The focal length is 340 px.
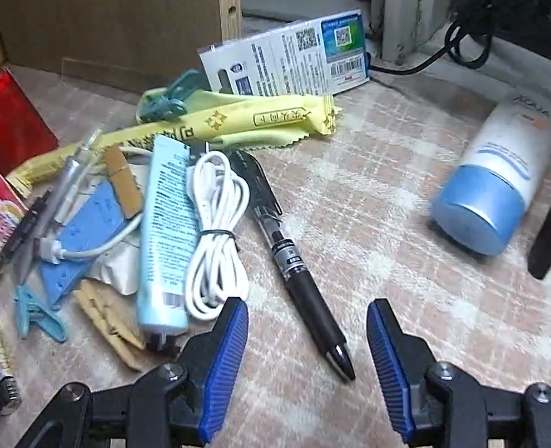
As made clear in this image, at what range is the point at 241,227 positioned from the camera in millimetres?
181

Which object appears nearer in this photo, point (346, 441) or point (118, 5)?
point (346, 441)

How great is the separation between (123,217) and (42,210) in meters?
0.087

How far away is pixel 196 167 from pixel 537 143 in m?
0.192

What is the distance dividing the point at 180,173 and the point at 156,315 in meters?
0.080

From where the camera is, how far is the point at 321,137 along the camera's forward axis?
20.6 cm

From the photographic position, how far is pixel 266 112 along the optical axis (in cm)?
19.3

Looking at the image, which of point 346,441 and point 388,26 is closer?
point 346,441

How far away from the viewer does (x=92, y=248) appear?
166 mm

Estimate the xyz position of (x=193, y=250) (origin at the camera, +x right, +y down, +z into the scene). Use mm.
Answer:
(-41, 13, 166)

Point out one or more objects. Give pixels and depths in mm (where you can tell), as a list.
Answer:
- black pen [299,275]: 153 mm
- coiled white cable [216,236]
- blue tube [163,230]: 162 mm

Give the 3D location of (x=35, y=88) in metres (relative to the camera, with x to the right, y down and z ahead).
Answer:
(-0.310, -0.168, 0.332)

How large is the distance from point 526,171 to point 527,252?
1.72 inches

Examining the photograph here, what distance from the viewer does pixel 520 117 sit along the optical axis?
158 millimetres

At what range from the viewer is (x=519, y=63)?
0.195m

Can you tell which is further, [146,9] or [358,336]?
[146,9]

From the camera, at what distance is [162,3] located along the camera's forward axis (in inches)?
7.23

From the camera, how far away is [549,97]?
0.184 meters
